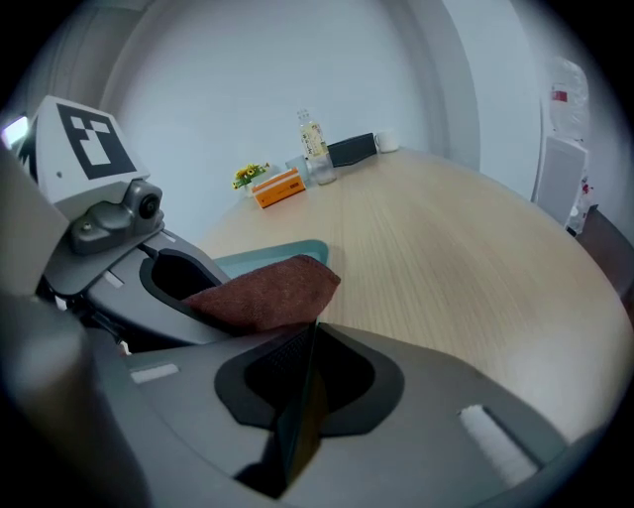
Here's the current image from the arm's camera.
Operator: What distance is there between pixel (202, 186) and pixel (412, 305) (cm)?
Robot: 131.2cm
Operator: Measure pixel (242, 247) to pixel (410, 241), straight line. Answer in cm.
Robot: 29.3cm
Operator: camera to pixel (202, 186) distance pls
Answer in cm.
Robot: 88.6cm
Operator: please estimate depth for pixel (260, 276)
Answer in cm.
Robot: 9.1cm
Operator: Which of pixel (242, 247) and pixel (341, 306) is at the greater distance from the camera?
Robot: pixel (242, 247)
